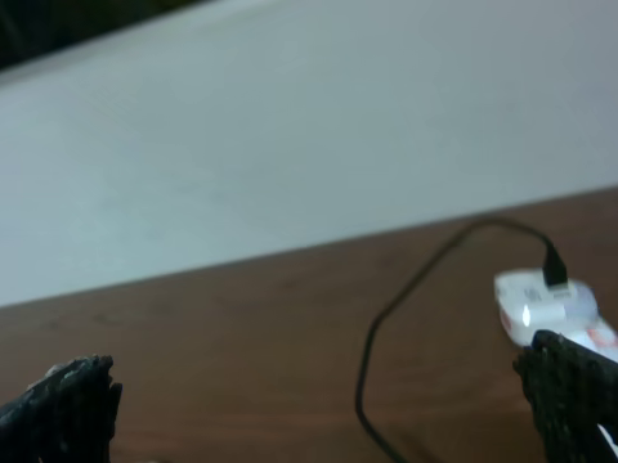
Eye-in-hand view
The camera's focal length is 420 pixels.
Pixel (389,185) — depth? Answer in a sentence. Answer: Its depth is about 0.61 m.
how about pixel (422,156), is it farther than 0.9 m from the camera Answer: Nope
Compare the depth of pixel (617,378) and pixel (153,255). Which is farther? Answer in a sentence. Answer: Pixel (153,255), it's more distant.
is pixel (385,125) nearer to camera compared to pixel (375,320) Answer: Nope
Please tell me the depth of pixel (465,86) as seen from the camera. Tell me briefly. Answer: Looks like 0.55 m.
